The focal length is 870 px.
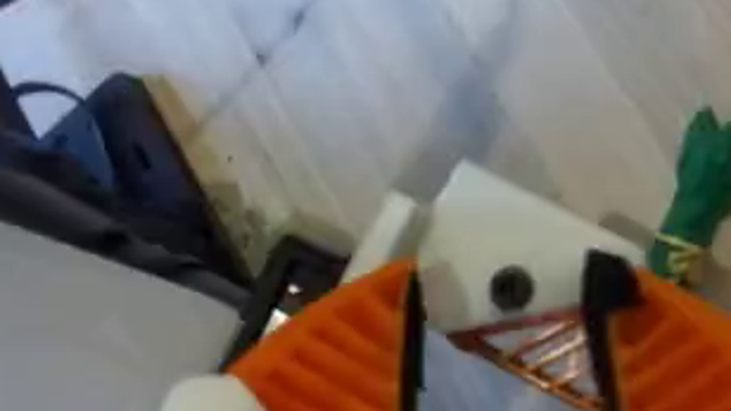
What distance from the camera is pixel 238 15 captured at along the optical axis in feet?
1.532

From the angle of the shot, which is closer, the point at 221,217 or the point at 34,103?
the point at 221,217

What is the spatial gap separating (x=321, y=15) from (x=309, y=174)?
0.258 feet

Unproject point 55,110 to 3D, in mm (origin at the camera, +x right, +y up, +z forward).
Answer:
(-169, 51, 520)

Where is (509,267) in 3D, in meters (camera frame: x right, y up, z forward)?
(0.034, -0.015, 0.203)

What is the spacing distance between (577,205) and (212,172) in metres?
0.193

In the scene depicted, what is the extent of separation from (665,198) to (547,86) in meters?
0.074

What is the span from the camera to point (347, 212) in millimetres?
424

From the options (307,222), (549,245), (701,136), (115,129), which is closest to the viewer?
(549,245)

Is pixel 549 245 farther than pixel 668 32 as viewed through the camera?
No

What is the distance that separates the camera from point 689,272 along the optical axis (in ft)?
1.102

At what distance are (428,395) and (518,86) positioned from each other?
14.7cm

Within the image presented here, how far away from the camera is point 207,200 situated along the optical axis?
1.519ft

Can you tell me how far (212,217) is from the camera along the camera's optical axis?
0.457 m

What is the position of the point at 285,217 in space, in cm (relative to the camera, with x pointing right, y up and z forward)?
(-3.8, -0.6, 44.1)

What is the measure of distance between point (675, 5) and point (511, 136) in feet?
0.295

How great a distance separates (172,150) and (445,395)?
194 mm

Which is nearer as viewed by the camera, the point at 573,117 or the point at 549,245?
the point at 549,245

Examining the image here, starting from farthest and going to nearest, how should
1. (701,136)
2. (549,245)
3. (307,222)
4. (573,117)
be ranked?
1. (307,222)
2. (573,117)
3. (701,136)
4. (549,245)

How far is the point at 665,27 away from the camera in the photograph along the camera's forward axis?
367mm

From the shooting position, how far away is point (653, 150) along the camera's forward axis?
1.192 feet

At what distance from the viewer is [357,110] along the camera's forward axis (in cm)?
42.9

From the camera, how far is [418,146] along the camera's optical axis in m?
0.412
